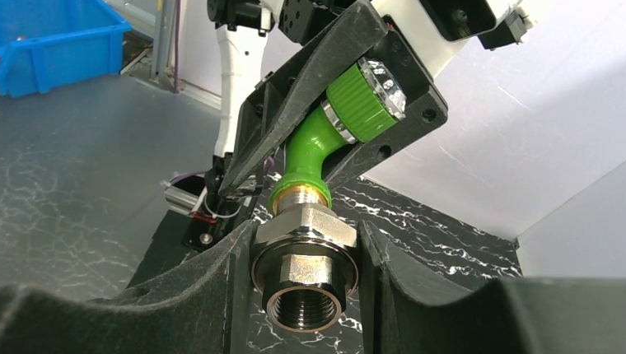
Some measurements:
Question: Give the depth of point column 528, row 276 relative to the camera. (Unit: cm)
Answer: It's roughly 90.2 centimeters from the lens.

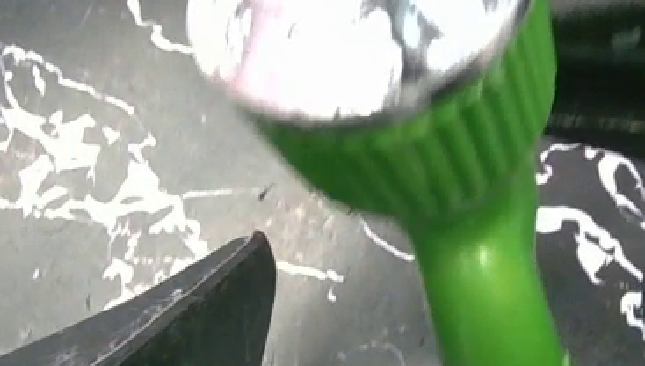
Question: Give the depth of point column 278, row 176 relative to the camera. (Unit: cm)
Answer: It's roughly 32.7 centimeters from the lens.

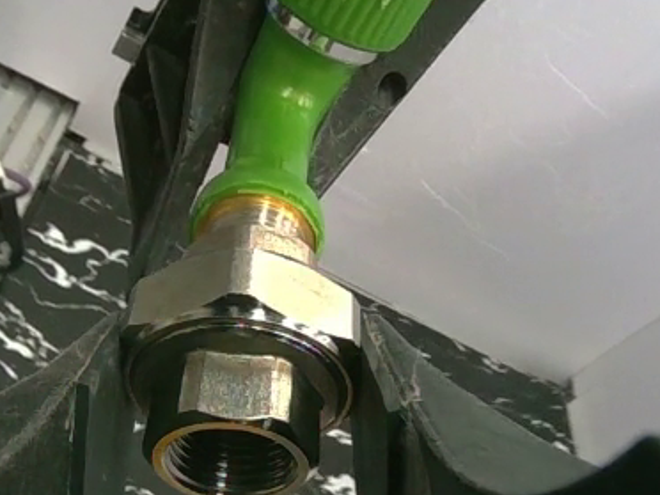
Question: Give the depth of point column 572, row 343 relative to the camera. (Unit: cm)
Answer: It's roughly 103.1 centimeters from the lens.

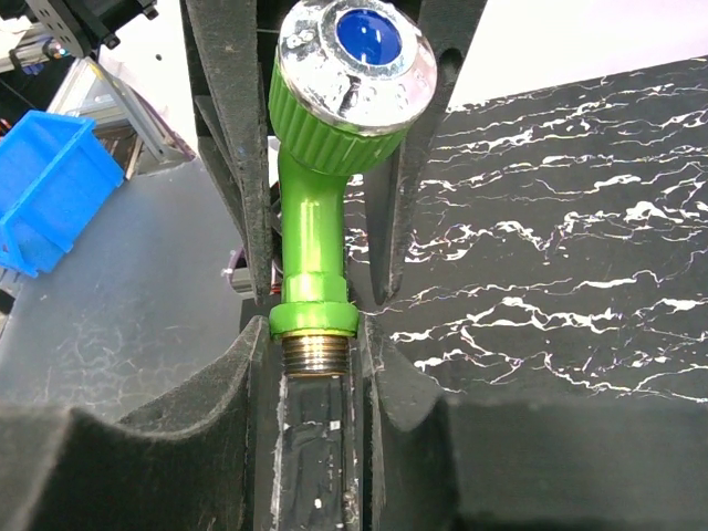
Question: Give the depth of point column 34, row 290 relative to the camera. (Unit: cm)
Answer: It's roughly 70.5 centimeters from the lens.

